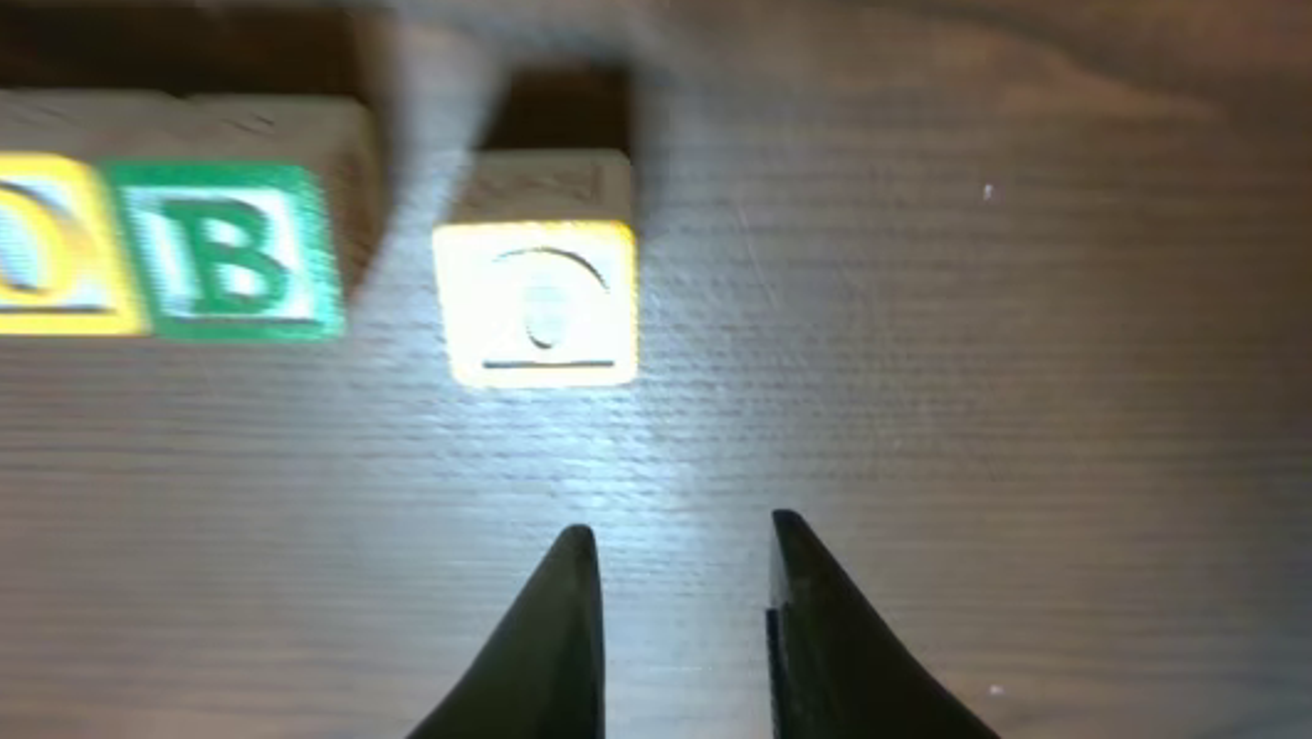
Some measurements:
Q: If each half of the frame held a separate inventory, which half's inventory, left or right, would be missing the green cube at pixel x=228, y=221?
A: Right
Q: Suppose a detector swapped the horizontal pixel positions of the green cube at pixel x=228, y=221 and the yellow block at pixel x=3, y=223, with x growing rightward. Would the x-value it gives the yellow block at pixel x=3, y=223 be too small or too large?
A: Too large
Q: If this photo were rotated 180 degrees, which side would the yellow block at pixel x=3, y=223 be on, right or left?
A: Right
